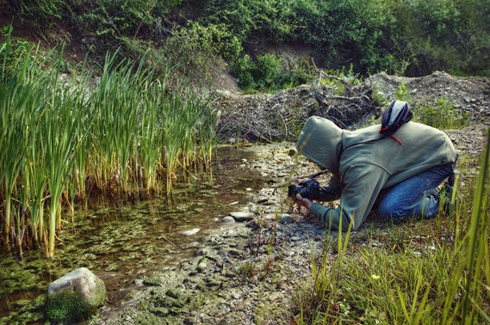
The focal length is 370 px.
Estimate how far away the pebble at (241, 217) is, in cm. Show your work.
Edges: (228, 215), (253, 215)
Actual size ≈ 25.7 cm
Apparent size = 253 - 228 = 25 px
Depth = focal length · actual size / apparent size = 370 · 25.7 / 25 = 380.4 cm
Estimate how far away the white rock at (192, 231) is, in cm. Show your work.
Edges: (182, 234), (200, 228)
Actual size ≈ 17.7 cm
Apparent size = √((200 - 182)² + (234 - 228)²) = 19 px
Depth = focal length · actual size / apparent size = 370 · 17.7 / 19 = 344.7 cm
